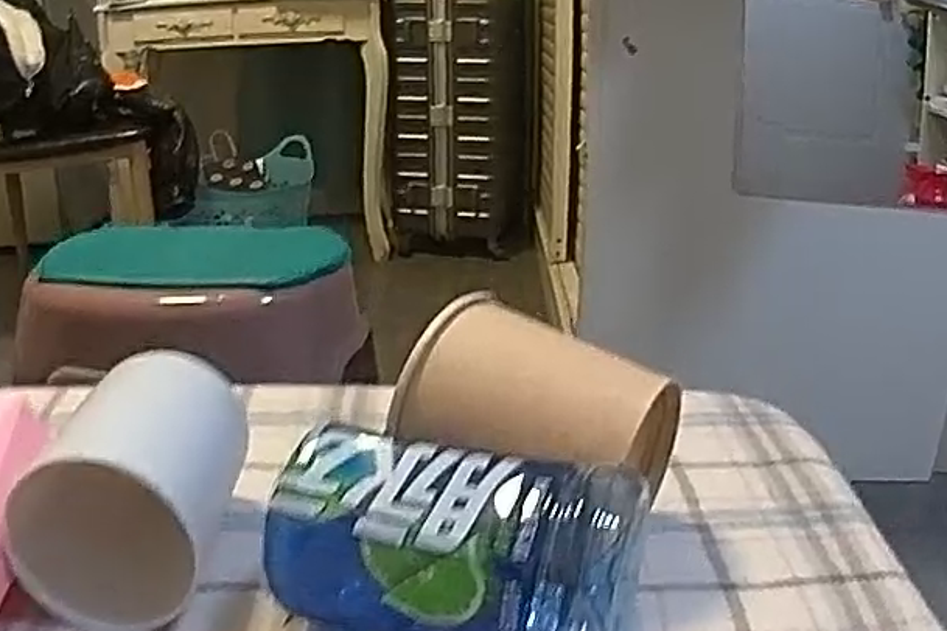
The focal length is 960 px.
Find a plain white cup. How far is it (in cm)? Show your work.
Location: (111, 522)
Endpoints: (44, 453), (219, 527)
Apparent size = √((219 - 44)² + (527 - 453)²) = 190 px
Real size ≈ 6.3 cm
Depth = focal length × real size / apparent size = 960 × 6.3 / 190 = 31.8 cm
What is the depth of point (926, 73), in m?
2.620
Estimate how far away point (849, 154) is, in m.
1.332
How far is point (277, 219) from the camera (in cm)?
203.5
